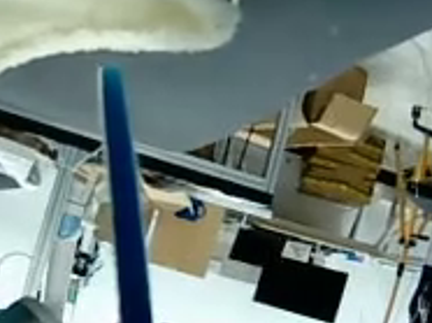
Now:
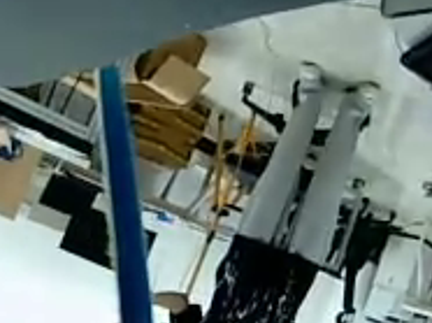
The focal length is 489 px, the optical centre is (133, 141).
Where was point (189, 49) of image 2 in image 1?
[351, 84]
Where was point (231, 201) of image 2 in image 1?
[417, 230]
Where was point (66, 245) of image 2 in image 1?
[260, 296]
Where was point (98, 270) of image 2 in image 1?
[294, 318]
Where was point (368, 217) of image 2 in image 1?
out of view
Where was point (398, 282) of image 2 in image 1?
out of view
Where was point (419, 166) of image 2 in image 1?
out of view
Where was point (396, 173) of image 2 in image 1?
out of view
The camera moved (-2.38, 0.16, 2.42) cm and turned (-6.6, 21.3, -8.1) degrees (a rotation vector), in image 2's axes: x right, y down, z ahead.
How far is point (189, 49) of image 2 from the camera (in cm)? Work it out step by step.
Same point in image 1: (351, 84)
Lens distortion: too large to triangulate
Depth ≈ 205.0 cm
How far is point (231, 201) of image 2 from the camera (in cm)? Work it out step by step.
Same point in image 1: (417, 230)
Lens distortion: too large to triangulate
Depth ≈ 310.8 cm
